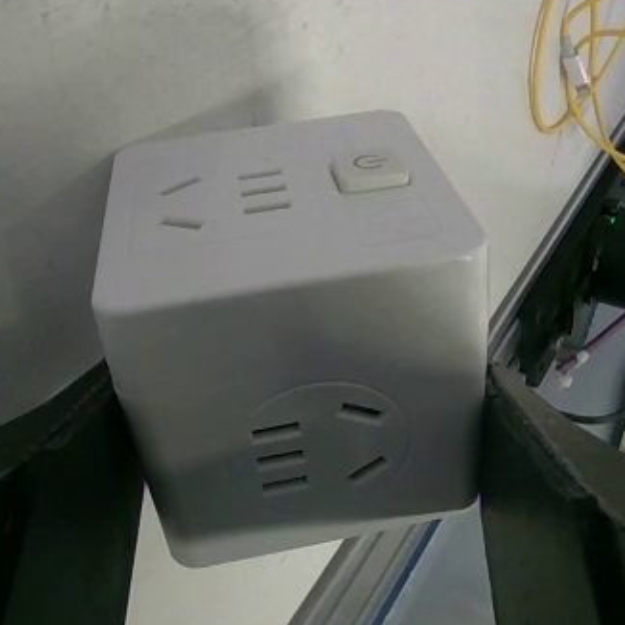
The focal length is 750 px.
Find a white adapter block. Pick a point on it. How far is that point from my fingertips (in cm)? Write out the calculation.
Where the fingertips would meet: pixel (322, 372), depth ≈ 14.9 cm
White adapter block: pixel (288, 301), depth ≈ 10.8 cm
Forward = object depth - fingertip depth = 10.8 - 14.9 = -4.1 cm
Right of the fingertips ≈ -0.3 cm
Down from the fingertips ≈ -1.5 cm
Total distance = √(forward² + right² + down²) = √((-4.1)² + (-0.3)² + (-1.5)²) = 4.4 cm
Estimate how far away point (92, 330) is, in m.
0.155
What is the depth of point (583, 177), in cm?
46.2
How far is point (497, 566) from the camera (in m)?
0.126
